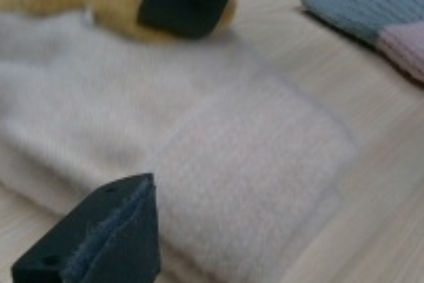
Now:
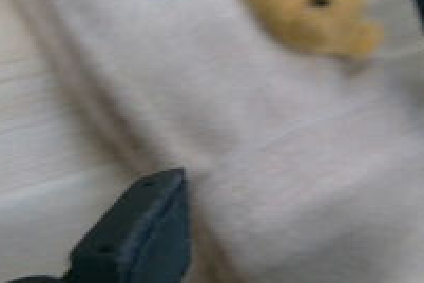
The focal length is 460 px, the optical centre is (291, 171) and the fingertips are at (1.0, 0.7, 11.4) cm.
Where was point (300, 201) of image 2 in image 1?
[205, 177]
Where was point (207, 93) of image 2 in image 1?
[105, 124]
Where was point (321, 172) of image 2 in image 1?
[216, 149]
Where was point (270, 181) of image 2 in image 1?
[176, 170]
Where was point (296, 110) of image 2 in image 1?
[179, 110]
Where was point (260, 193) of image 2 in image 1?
[170, 182]
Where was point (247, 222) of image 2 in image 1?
[168, 207]
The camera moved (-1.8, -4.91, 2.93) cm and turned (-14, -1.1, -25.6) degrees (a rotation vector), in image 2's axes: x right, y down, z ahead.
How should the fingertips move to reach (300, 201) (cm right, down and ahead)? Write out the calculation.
Match in image 1: (205, 177)
Lens distortion: small
Corrected for the turn = (205, 177) rotated by (14, 1.1, 25.6) degrees = (242, 29)
Parallax in y = 29 - 201 = -172 px
Pixels from centre = 29 - 171 = -142 px
Depth = (focal length · move down - pixels from centre · move ahead) / parallax = (460 · (-4.91) - (-142) · 2.93) / (-172) = (-2258.6 - (-416.06)) / (-172) = -1842.54 / (-172) = 10.7 cm
Right of the camera = (x - centre x) · depth / focal length = (300 - 291) · 10.7 / 460 = 0.2 cm
Down from the camera = (y - centre y) · depth / focal length = (201 - 171) · 10.7 / 460 = 0.7 cm
Offset = (right, down, depth) - fingertips = (0.2, 0.7, 10.7) - (1.0, 0.7, 11.4) = (-0.8, 0.0, -0.7) cm
Would closing now pinch that exact spot? yes
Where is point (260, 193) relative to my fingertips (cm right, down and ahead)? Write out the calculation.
Match in image 1: (170, 182)
Lens distortion: small
Corrected for the turn = (170, 182) rotated by (14, 1.1, 25.6) degrees = (207, 18)
Parallax in y = 18 - 193 = -175 px
Pixels from centre = 18 - 171 = -153 px
Depth = (focal length · move down - pixels from centre · move ahead) / parallax = (460 · (-4.91) - (-153) · 2.93) / (-175) = (-2258.6 - (-448.29)) / (-175) = -1810.31 / (-175) = 10.3 cm
Right of the camera = (x - centre x) · depth / focal length = (260 - 291) · 10.3 / 460 = -0.7 cm
Down from the camera = (y - centre y) · depth / focal length = (193 - 171) · 10.3 / 460 = 0.5 cm
Offset = (right, down, depth) - fingertips = (-0.7, 0.5, 10.3) - (1.0, 0.7, 11.4) = (-1.7, -0.2, -1.1) cm
Would closing now pinch that exact spot? yes
